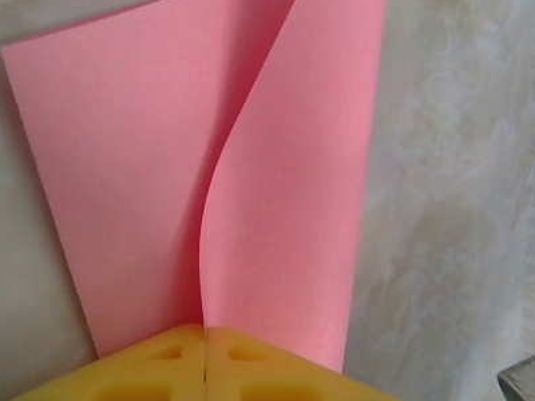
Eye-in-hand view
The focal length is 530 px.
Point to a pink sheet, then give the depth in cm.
(171,171), 8.3 cm
